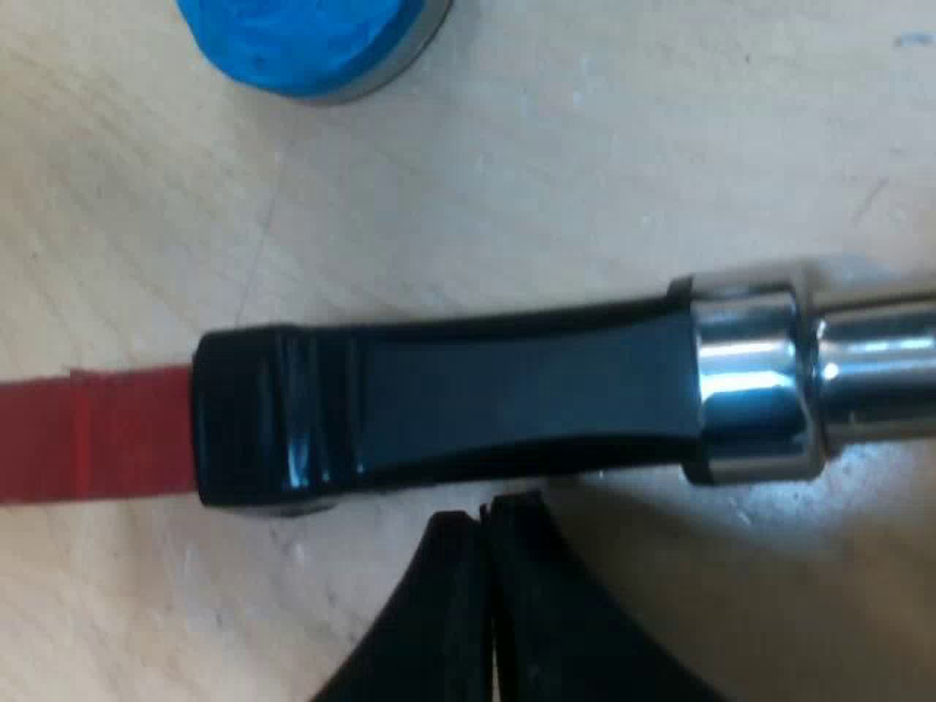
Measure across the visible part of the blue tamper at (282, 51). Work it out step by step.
Real size ≈ 3.7 cm
Edge pixels: (201, 51), (423, 51)
Size in pixels = 423 − 201 = 222 px
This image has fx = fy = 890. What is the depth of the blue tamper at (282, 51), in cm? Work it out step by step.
Depth = focal length × real size / size in pixels = 890 × 3.7 / 222 = 14.8 cm
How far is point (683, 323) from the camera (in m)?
0.101
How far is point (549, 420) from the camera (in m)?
0.107
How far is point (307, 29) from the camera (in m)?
0.136
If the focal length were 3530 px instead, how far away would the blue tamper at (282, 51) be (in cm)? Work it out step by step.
Depth = focal length × real size / size in pixels = 3530 × 3.7 / 222 = 58.8 cm
